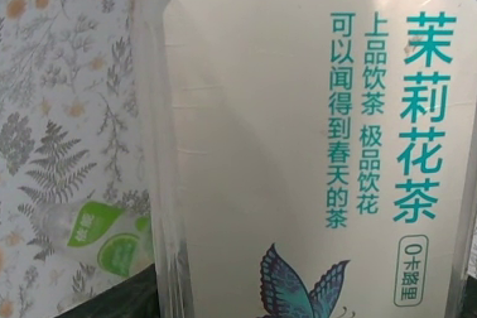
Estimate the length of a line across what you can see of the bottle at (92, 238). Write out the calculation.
Real size ≈ 5.6 cm
Edges: (85, 263), (103, 203)
Size in the image = √((103 - 85)² + (263 - 203)²) = 63 px
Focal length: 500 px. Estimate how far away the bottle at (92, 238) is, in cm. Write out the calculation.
Distance = focal length · real size / size in the image = 500 · 5.6 / 63 = 44.4 cm
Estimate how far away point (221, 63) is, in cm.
6.5
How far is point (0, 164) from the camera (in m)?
0.565
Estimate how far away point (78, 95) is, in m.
0.557
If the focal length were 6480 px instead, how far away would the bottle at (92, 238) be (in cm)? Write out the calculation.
Distance = focal length · real size / size in the image = 6480 · 5.6 / 63 = 576.0 cm
